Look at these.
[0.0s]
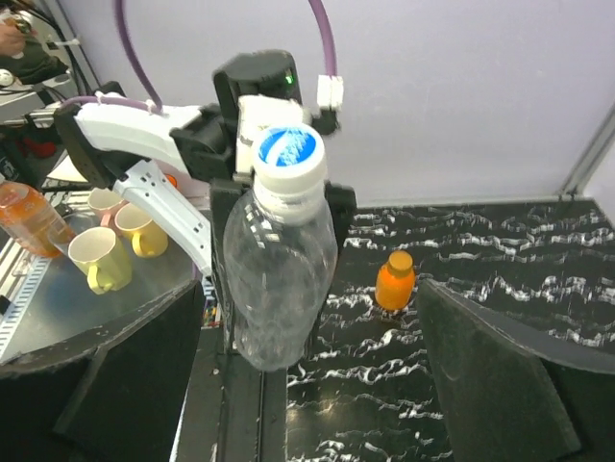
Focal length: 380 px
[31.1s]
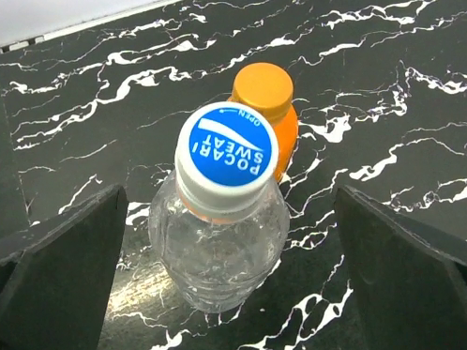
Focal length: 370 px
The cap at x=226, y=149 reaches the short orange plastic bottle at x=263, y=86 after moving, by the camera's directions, 2.2 cm right, 4.0 cm up and 13.6 cm forward.
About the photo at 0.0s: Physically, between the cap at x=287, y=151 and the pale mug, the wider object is the pale mug.
